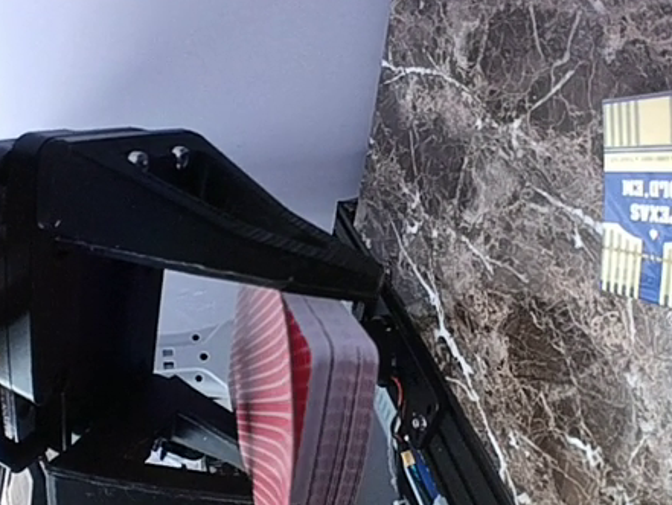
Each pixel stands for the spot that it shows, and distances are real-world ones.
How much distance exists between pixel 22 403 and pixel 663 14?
0.301m

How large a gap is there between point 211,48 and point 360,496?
0.533 m

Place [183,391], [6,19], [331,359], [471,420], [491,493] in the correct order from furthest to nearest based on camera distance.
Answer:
[6,19], [471,420], [491,493], [183,391], [331,359]

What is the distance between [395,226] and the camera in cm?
50.0

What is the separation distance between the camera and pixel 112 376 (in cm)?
15.7

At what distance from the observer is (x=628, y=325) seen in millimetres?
236

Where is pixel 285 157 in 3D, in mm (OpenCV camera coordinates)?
(-57, -109, 593)

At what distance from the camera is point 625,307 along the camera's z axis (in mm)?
238

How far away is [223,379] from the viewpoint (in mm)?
402

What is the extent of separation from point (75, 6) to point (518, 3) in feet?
1.304

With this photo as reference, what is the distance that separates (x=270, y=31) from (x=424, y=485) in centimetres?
46.5

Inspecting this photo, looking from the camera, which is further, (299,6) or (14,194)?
(299,6)

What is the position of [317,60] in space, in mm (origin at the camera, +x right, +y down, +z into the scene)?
(-17, -204, 532)

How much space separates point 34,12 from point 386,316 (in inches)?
17.98

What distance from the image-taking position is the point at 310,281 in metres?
0.112

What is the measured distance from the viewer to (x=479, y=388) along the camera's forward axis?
14.46 inches

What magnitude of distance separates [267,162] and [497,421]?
1.258ft

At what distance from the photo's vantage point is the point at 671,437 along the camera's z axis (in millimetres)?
204

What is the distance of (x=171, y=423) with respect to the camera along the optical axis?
163 mm

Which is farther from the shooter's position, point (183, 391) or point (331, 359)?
point (183, 391)

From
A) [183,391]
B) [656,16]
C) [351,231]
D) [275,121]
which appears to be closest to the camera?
[183,391]

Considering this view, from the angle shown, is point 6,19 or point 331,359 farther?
point 6,19

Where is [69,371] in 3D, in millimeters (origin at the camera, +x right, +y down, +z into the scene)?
(-75, 34, 132)
